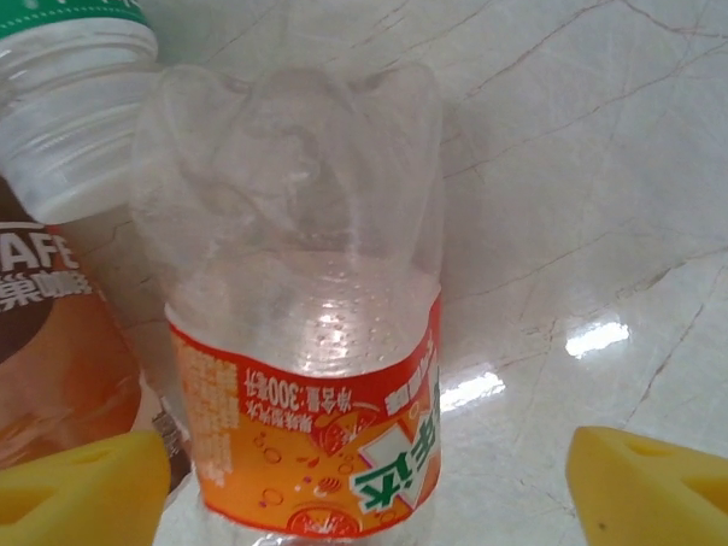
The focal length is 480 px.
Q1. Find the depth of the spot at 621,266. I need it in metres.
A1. Approximately 0.119 metres.

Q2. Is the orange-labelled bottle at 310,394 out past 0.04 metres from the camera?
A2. yes

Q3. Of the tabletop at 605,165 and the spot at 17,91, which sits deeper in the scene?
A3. It would be the tabletop at 605,165.

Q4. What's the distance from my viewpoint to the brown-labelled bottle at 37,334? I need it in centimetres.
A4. Around 9.9 centimetres.

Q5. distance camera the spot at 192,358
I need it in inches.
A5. Approximately 3.4 inches.

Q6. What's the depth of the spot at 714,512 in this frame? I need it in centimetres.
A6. Maybe 6.0 centimetres.

